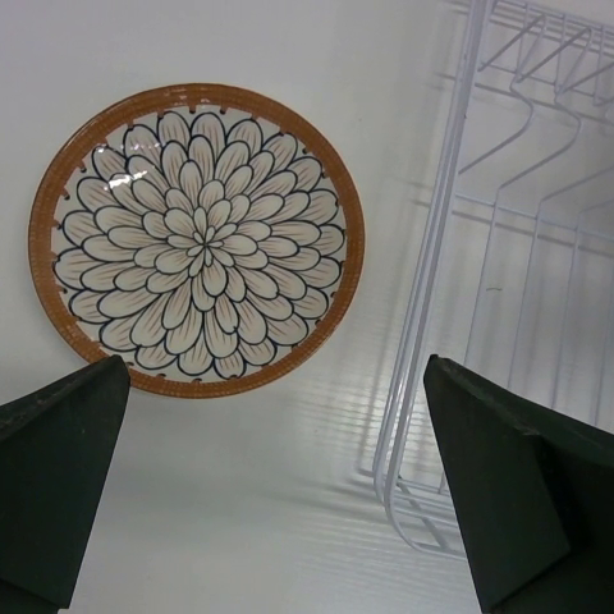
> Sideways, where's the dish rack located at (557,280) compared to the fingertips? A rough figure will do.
right 20 centimeters
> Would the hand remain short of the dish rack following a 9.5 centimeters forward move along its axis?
yep
